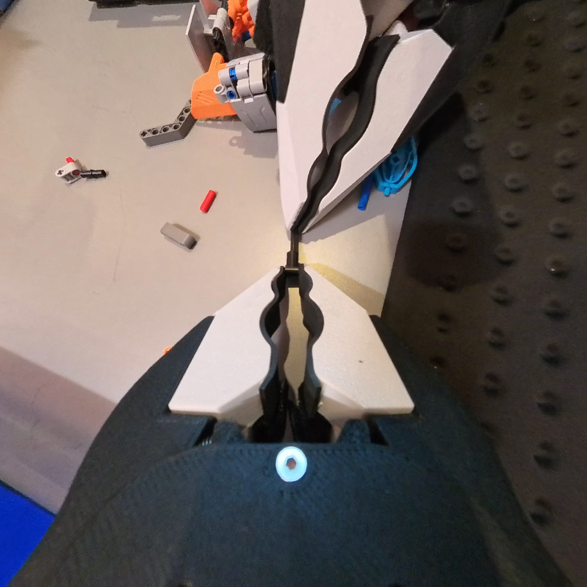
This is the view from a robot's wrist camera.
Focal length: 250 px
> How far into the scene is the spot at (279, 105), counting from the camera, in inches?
4.2in or so.
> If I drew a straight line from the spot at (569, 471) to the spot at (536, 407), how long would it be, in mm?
My estimate is 26mm.
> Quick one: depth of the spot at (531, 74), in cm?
The spot at (531, 74) sits about 15.1cm away.
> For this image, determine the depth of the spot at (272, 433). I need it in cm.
Its depth is about 13.3cm.
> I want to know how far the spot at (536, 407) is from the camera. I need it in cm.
10.9cm or so.
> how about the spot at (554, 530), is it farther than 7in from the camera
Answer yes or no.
no
